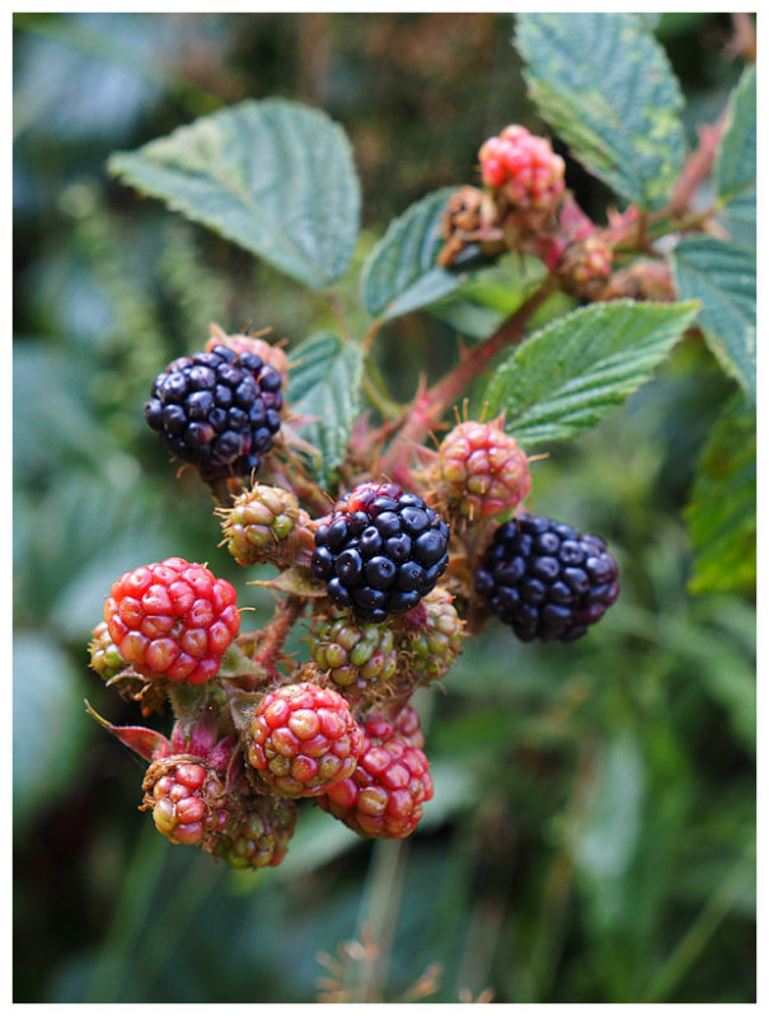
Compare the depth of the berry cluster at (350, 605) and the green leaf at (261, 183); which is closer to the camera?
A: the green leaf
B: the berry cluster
B
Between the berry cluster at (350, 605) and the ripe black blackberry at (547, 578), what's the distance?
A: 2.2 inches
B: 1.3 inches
B
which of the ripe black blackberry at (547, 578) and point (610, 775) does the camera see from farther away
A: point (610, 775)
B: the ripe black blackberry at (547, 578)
A
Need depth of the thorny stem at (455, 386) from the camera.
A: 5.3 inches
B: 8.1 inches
B
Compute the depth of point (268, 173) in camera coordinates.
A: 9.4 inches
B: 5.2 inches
A
